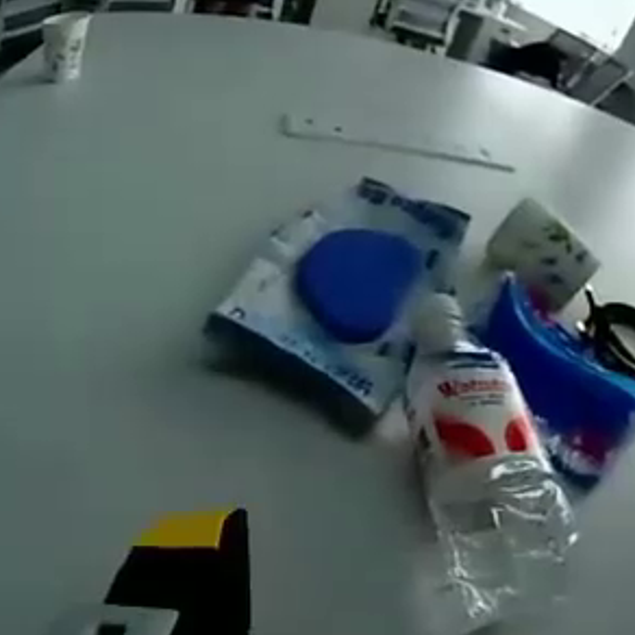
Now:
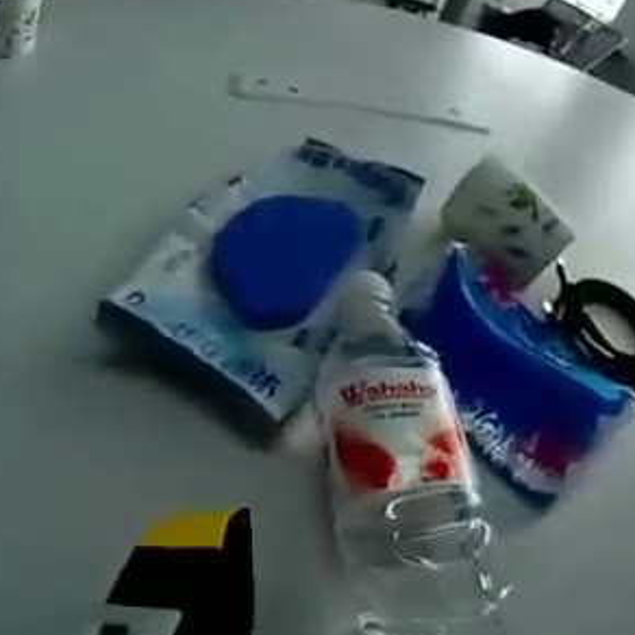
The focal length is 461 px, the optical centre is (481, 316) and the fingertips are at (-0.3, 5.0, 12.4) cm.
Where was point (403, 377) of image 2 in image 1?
[487, 375]
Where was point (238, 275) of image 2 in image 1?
[324, 295]
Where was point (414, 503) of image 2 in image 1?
[505, 470]
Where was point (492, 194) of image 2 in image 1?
[532, 231]
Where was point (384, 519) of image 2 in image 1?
[480, 483]
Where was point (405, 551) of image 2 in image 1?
[495, 514]
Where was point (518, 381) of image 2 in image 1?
[563, 386]
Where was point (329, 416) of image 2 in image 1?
[425, 408]
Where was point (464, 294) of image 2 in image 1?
[517, 315]
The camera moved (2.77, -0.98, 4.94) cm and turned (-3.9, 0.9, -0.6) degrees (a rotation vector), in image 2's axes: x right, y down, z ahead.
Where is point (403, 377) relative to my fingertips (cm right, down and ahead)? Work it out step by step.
Match in image 1: (487, 375)
Lens distortion: small
Corrected for the turn = (487, 375) rotated by (3.9, -0.9, 0.6) degrees = (479, 343)
Parallax in x = 479 - 403 = 76 px
Pixels from centre = 479 - 481 = -2 px
Depth = (focal length * move right - pixels from centre * move ahead) / parallax = (461 * 2.77 - (-2) * 4.94) / 76 = (1276.97 - (-9.88)) / 76 = 1286.85 / 76 = 16.9 cm
Right of the camera = (x - centre x) * depth / focal length = (403 - 481) * 16.9 / 461 = -2.9 cm
Down from the camera = (y - centre y) * depth / focal length = (377 - 316) * 16.9 / 461 = 2.2 cm
From the fingertips = (right, down, depth) - fingertips = (-2.9, 2.2, 16.9) - (-0.3, 5.0, 12.4) = (-2.6, -2.8, 4.5) cm
Between the fingers? no
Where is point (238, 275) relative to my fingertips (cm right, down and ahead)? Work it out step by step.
Match in image 1: (324, 295)
Lens distortion: too large to triangulate
Estimated depth ~ 21.6 cm
Right of the camera ~ -12.7 cm
Down from the camera ~ -2.2 cm
From the fingertips = (right, down, depth) - fingertips = (-12.7, -2.2, 21.6) - (-0.3, 5.0, 12.4) = (-12.4, -7.2, 9.2) cm
Between the fingers? no
